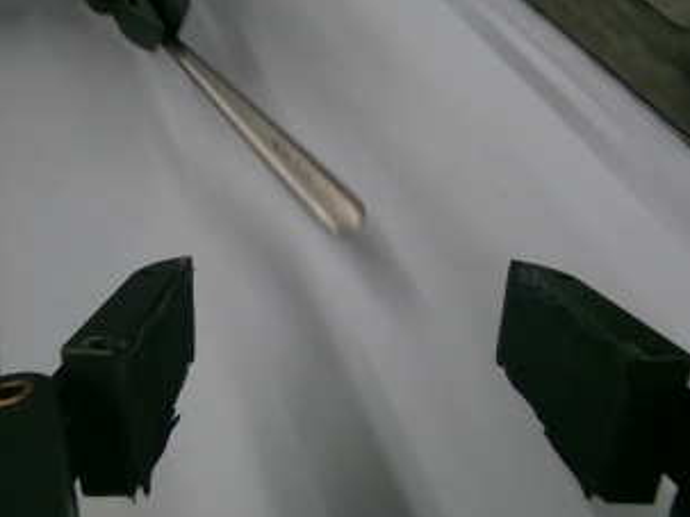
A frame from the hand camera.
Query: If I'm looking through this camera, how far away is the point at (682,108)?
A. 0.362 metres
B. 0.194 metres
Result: B.
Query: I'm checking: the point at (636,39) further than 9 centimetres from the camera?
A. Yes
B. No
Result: A.
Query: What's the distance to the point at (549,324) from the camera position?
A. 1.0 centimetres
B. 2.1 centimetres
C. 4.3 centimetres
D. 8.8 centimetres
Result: D.
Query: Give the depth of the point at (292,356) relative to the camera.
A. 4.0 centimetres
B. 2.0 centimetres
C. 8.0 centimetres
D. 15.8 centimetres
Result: D.
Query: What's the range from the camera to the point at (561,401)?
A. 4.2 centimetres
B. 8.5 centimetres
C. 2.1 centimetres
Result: B.
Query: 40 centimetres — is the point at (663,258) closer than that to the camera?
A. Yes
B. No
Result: A.
